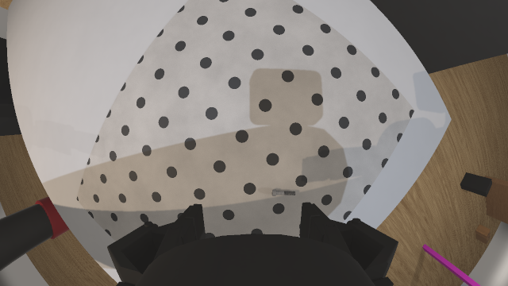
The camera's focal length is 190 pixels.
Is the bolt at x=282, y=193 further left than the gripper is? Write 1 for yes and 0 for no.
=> 0
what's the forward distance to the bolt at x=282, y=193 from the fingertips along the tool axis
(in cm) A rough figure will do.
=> The bolt at x=282, y=193 is 9 centimeters ahead.
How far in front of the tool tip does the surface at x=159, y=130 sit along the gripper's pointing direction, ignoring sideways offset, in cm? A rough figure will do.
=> 10 centimeters forward.
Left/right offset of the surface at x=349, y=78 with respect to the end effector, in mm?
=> Something like 119 millimeters right.
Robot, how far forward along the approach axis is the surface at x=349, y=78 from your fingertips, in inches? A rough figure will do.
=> The surface at x=349, y=78: 4 inches.
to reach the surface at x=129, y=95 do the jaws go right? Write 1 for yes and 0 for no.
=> 0
